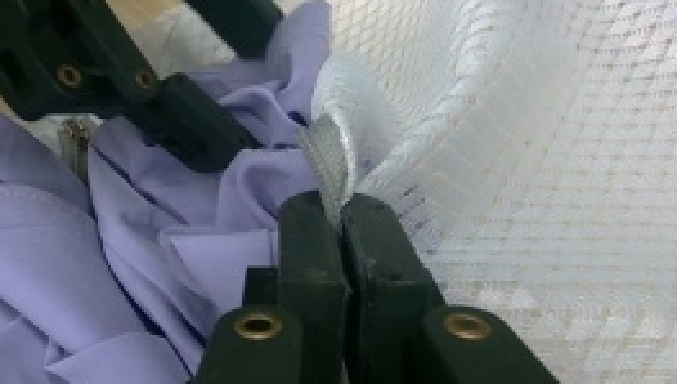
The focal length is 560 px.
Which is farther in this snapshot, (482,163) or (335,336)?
(482,163)

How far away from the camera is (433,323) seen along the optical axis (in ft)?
0.242

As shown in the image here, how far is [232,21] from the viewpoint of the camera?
0.192 meters

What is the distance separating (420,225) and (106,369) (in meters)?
0.108

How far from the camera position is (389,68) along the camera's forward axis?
0.233 m

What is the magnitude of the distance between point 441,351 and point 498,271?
0.434 ft

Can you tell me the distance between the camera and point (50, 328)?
150mm

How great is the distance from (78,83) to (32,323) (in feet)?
0.242

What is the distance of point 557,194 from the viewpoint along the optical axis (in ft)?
0.705

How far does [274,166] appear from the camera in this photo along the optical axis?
0.523 feet

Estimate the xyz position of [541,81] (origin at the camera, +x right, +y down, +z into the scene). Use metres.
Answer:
(0.080, -0.044, 0.233)

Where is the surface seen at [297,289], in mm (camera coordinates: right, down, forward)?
(-6, 14, 78)

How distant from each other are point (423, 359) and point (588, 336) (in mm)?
133

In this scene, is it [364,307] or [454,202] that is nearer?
[364,307]

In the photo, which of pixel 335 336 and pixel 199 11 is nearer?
pixel 335 336

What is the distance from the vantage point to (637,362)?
181 mm

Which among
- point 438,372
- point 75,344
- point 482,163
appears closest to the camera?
point 438,372

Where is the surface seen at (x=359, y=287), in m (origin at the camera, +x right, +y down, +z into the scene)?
(0.003, 0.014, 0.081)

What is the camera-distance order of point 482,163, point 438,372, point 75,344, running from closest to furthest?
point 438,372 → point 75,344 → point 482,163

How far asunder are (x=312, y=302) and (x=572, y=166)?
0.173 m

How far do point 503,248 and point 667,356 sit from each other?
0.057 meters

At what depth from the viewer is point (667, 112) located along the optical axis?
23.6 centimetres

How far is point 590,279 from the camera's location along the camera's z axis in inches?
7.67
